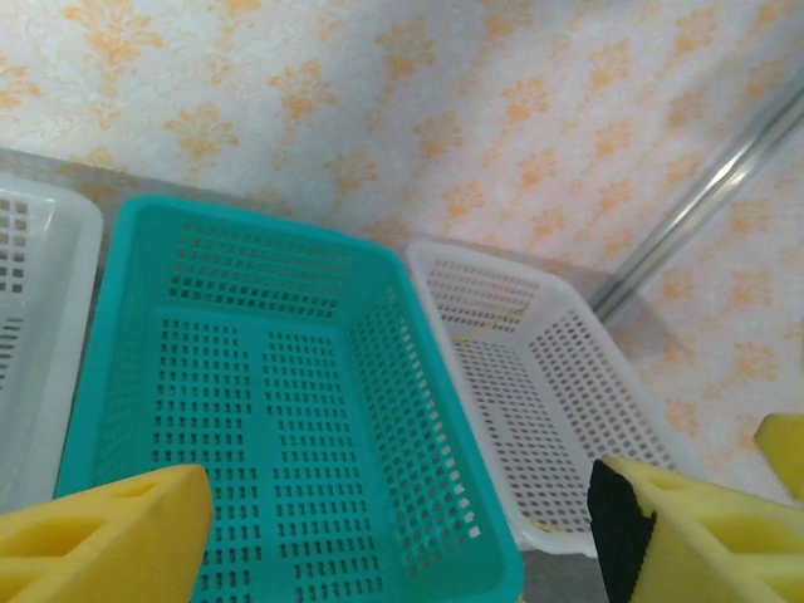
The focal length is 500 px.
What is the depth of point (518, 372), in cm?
63.9
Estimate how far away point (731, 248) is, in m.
0.656
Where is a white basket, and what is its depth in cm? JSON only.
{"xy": [554, 398], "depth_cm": 61.7}
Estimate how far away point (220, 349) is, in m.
0.459
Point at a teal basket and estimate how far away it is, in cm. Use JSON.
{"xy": [264, 352], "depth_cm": 48.1}
